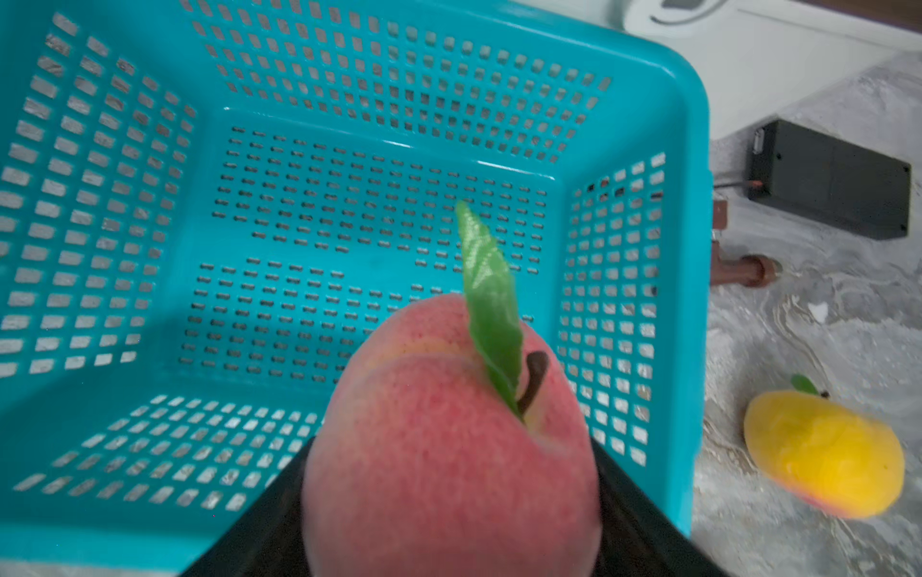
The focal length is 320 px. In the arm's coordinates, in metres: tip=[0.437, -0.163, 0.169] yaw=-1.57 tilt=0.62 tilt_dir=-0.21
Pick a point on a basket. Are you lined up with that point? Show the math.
Basket: pixel (248, 153)
Where the gripper would land if lowered straight down: (454, 455)
Offset right in the image ≈ -0.133 m
Offset up in the image ≈ 0.153 m
Image right, in the arm's axes = (cos(yaw), sin(yaw)) = (cos(-1.57), sin(-1.57)) = (0.001, -1.000)
Image up, in the arm's axes = (-sin(yaw), cos(yaw)) = (1.000, 0.001)
Move = offset right × image right + offset up × image up = -0.133 × (0.001, -1.000) + 0.153 × (1.000, 0.001) = (0.153, 0.133) m
Goal = tip + move = (0.437, -0.163) + (0.153, 0.133) = (0.590, -0.030) m
Length of the move = √(0.153² + 0.133²) = 0.203 m
Lined up (within 0.02 m)? 0.203 ≥ 0.02, so no
